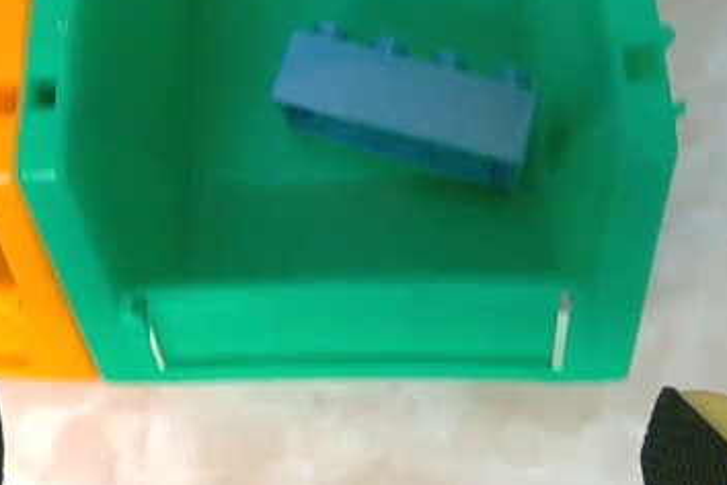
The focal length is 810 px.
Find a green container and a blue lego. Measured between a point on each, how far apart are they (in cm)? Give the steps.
Green container: at (602, 142), depth ≈ 15.5 cm
Blue lego: at (407, 105), depth ≈ 19.4 cm
Gap across the image ≈ 3.4 cm
Depth gap = 19.4 - 15.5 = 3.9 cm
Total distance = √(gap across the image² + depth gap²) = √(3.4² + 3.9²) = 5.2 cm
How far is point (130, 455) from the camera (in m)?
0.218
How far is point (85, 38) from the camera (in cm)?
17.1
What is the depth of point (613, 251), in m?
0.156
